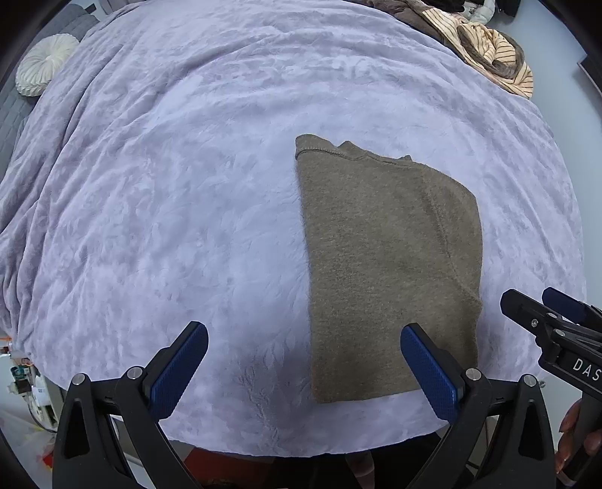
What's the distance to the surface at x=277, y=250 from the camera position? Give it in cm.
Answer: approximately 26.8 cm
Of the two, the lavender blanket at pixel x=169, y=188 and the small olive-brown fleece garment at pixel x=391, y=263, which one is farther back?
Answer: the lavender blanket
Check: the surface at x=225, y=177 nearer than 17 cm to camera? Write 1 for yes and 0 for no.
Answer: 0
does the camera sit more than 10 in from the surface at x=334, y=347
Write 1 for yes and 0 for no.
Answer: 0
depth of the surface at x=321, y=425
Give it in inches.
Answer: approximately 8.7 in
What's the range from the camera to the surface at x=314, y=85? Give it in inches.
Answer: approximately 12.2 in
